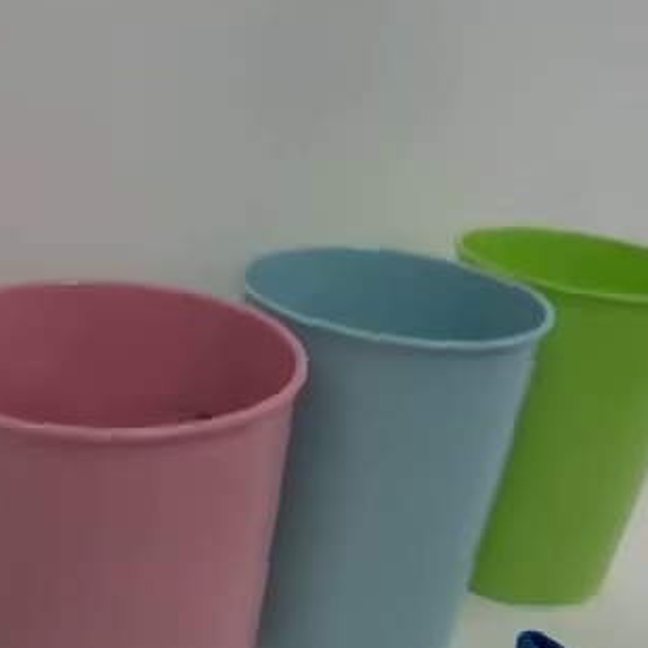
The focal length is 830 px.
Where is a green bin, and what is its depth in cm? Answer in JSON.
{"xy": [590, 420], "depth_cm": 49.5}
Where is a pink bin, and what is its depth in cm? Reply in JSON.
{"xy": [97, 514], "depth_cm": 28.3}
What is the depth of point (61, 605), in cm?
30.2
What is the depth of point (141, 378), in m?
0.421
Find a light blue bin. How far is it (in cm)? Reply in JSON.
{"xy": [401, 430], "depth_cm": 38.7}
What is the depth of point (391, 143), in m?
0.536
